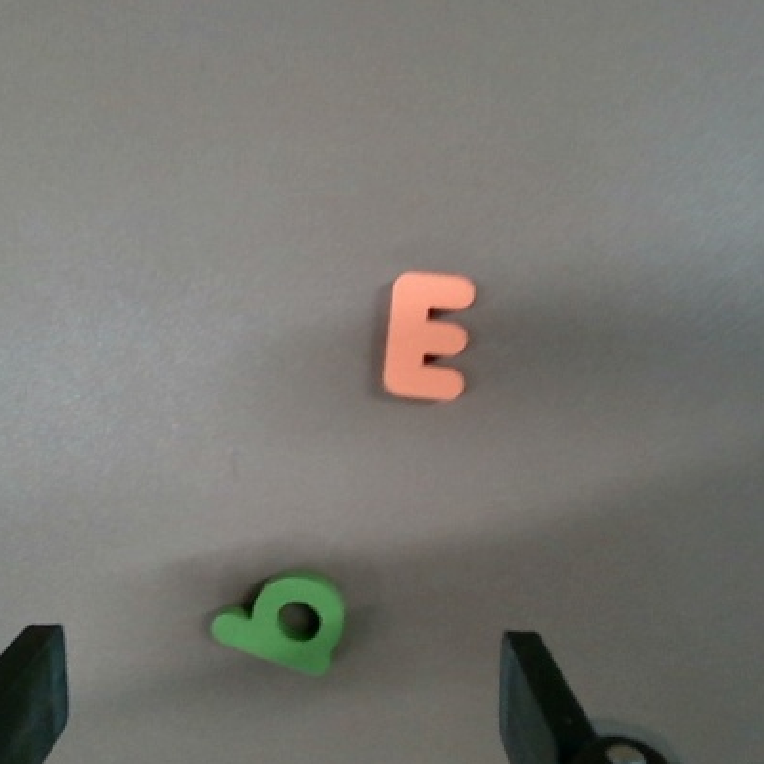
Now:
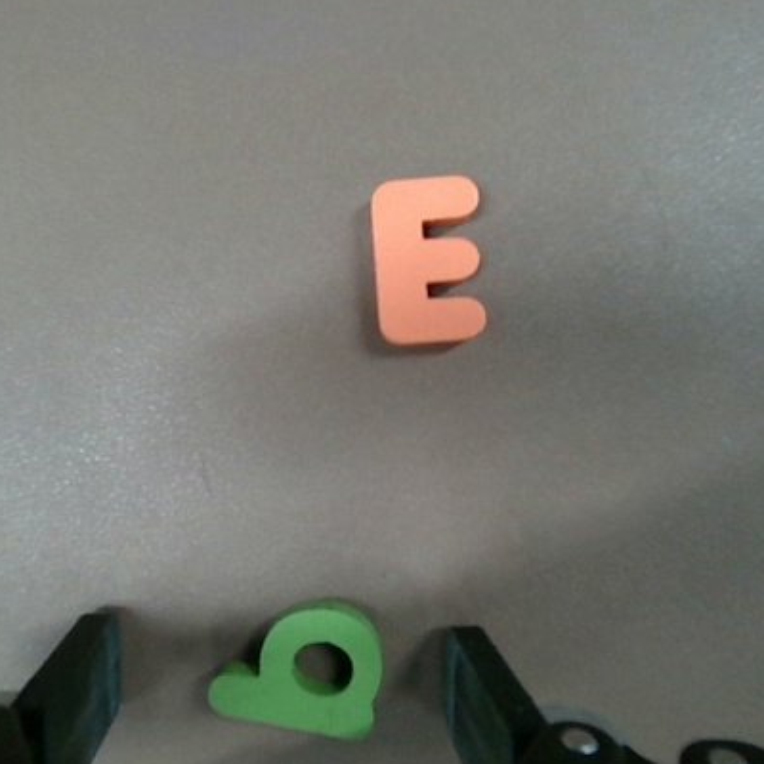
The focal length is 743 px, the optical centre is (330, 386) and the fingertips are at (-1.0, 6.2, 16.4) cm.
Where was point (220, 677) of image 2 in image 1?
[222, 615]
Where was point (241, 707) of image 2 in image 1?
[234, 639]
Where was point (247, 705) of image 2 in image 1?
[238, 638]
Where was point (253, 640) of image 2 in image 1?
[252, 591]
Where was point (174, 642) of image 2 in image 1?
[191, 584]
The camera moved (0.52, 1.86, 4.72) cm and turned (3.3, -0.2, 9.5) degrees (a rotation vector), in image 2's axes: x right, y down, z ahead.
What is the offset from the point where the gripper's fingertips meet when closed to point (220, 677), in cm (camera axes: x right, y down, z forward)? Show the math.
In image 1: (222, 615)
Lens distortion: small
With the camera's turn undone = (222, 615) rotated by (-3.3, 0.2, -9.5) degrees = (266, 677)
Parallax in x = 266 - 220 = 46 px
Pixels from centre = 266 - 330 = -64 px
Depth = (focal length · move right - pixels from centre · move ahead) / parallax = (743 · 0.52 - (-64) · 4.72) / 46 = (386.36 - (-302.08)) / 46 = 688.44 / 46 = 15.0 cm
Right of the camera = (x - centre x) · depth / focal length = (220 - 330) · 15.0 / 743 = -2.2 cm
Down from the camera = (y - centre y) · depth / focal length = (677 - 386) · 15.0 / 743 = 5.9 cm
Offset = (right, down, depth) - fingertips = (-2.2, 5.9, 15.0) - (-1.0, 6.2, 16.4) = (-1.2, -0.3, -1.4) cm
Between the fingers? yes
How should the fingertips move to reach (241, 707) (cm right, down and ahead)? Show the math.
In image 1: (234, 639)
Lens distortion: small
With the camera's turn undone = (234, 639) rotated by (-3.3, 0.2, -9.5) degrees = (282, 700)
Parallax in x = 282 - 241 = 41 px
Pixels from centre = 282 - 330 = -48 px
Depth = (focal length · move right - pixels from centre · move ahead) / parallax = (743 · 0.52 - (-48) · 4.72) / 41 = (386.36 - (-226.56)) / 41 = 612.92 / 41 = 14.9 cm
Right of the camera = (x - centre x) · depth / focal length = (241 - 330) · 14.9 / 743 = -1.8 cm
Down from the camera = (y - centre y) · depth / focal length = (707 - 386) · 14.9 / 743 = 6.4 cm
Offset = (right, down, depth) - fingertips = (-1.8, 6.4, 14.9) - (-1.0, 6.2, 16.4) = (-0.8, 0.2, -1.5) cm
Between the fingers? yes
